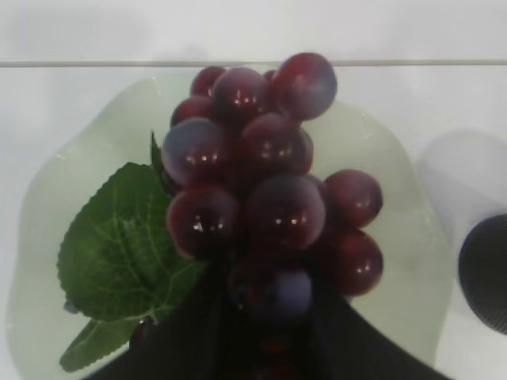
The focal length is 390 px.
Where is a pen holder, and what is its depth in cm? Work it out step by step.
Pixel: (485, 273)
Endpoints: (482, 221), (482, 321)
Size in pixels = 321 − 221 = 100 px
Real size ≈ 6.3 cm
Depth = focal length × real size ÷ size in pixels = 390 × 6.3 ÷ 100 = 24.6 cm
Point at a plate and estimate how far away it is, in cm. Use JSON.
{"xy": [380, 158], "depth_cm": 26.9}
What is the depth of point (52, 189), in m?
0.246
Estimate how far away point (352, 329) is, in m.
0.077
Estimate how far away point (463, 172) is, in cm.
27.1
